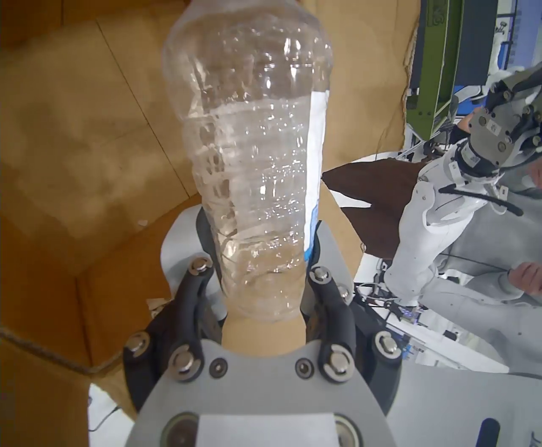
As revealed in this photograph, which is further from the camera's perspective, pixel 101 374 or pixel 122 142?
pixel 122 142

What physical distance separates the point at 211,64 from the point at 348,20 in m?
0.203

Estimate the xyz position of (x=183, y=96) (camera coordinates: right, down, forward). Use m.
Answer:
(-0.030, -0.049, 0.074)

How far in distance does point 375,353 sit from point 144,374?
75 millimetres

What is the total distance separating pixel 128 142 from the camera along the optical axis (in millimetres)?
238

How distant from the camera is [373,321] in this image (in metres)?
0.075

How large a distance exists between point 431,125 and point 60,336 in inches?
36.27

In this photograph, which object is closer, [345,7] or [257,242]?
[257,242]

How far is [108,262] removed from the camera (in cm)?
23.9

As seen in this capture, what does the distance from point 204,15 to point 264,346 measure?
0.229 metres

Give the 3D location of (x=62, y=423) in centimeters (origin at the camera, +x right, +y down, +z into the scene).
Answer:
(-10.8, 10.6, 9.1)

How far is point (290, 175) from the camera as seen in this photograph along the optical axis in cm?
8.6

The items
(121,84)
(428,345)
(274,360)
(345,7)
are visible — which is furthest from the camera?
(428,345)

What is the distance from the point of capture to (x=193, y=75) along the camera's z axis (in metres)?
0.069

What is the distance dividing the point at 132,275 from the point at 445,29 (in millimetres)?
904

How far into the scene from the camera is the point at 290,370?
0.058 m

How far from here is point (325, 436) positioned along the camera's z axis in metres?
0.050

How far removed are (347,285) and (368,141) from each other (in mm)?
241

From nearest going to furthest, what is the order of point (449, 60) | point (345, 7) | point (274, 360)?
1. point (274, 360)
2. point (345, 7)
3. point (449, 60)

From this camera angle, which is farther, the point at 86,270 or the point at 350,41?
the point at 86,270

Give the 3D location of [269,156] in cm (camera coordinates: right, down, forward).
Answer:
(0.2, -2.8, 8.1)

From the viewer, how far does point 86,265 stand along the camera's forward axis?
24.3 cm

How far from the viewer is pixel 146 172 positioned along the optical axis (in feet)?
0.861
